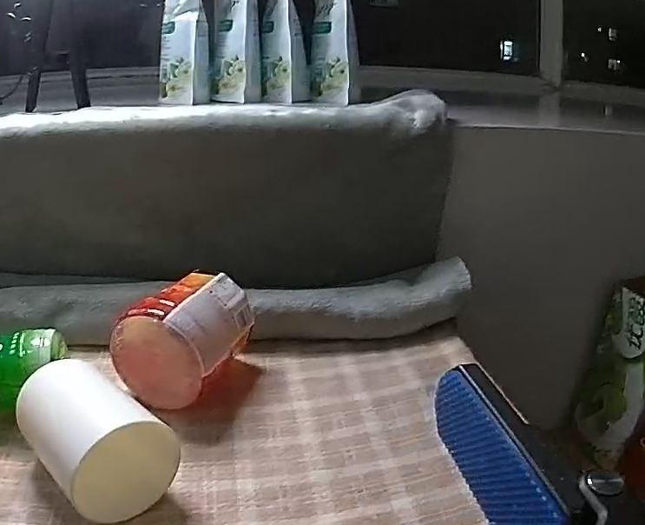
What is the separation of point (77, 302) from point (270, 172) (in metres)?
0.211

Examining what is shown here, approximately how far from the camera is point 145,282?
46.5cm

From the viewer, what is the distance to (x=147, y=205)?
1.530 feet

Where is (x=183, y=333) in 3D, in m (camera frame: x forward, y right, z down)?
(0.349, -0.092, 0.048)

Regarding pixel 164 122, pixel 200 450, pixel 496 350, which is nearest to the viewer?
pixel 200 450

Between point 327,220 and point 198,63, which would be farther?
point 198,63

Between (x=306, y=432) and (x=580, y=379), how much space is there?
0.506 metres

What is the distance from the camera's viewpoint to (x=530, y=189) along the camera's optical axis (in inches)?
21.77

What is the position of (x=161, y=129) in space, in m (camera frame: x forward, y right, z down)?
(0.447, -0.140, -0.117)

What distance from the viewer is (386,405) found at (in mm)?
405

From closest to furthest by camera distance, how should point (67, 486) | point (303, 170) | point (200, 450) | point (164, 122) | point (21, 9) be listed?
point (67, 486), point (200, 450), point (164, 122), point (303, 170), point (21, 9)

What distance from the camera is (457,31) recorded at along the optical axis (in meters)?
1.270

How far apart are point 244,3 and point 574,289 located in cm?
53.1

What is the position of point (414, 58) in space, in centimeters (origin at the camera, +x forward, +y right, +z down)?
(127.2, 24.8, -50.2)

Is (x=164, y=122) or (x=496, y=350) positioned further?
(x=496, y=350)

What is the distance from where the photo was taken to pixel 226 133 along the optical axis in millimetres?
460

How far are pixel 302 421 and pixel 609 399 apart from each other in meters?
0.490

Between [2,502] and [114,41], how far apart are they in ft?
3.556

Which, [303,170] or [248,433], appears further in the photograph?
[303,170]

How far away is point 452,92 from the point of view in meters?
1.284

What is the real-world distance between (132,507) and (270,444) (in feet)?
0.362

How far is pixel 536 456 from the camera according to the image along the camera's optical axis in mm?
84

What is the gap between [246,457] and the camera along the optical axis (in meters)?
0.344
